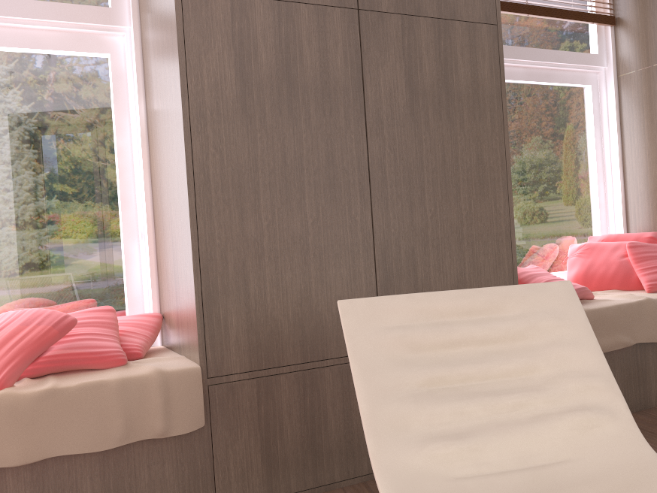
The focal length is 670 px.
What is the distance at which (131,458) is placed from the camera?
7.09 ft

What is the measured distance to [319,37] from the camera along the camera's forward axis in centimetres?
248

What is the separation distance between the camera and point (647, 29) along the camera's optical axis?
3.79 metres

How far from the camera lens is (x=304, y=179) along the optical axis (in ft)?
8.02

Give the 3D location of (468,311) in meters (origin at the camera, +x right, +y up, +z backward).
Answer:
(0.38, -0.18, -1.81)

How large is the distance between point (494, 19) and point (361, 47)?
2.24 feet

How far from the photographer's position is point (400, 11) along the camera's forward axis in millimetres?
2637

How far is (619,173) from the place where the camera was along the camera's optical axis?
4000 mm

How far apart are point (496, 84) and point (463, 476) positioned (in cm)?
183

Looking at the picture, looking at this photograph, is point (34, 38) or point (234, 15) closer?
point (234, 15)

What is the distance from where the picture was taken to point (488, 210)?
9.20 feet

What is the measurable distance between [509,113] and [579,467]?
2.59 m

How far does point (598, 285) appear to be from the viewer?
3.61 metres

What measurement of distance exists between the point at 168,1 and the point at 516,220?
2.30m

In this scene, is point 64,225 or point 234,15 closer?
point 234,15

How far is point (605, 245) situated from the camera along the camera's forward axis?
3751 millimetres

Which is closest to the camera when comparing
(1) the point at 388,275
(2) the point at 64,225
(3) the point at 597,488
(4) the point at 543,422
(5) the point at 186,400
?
(3) the point at 597,488

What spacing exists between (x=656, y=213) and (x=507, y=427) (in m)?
2.70

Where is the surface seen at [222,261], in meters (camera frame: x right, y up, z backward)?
(-0.36, -0.05, -2.30)

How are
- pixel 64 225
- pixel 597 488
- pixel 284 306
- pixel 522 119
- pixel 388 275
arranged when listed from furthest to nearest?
pixel 522 119 > pixel 64 225 > pixel 388 275 > pixel 284 306 > pixel 597 488

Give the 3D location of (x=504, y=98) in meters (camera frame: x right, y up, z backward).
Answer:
(0.76, 0.64, -2.86)

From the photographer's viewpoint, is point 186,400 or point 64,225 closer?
point 186,400

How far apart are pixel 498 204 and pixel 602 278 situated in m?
1.16
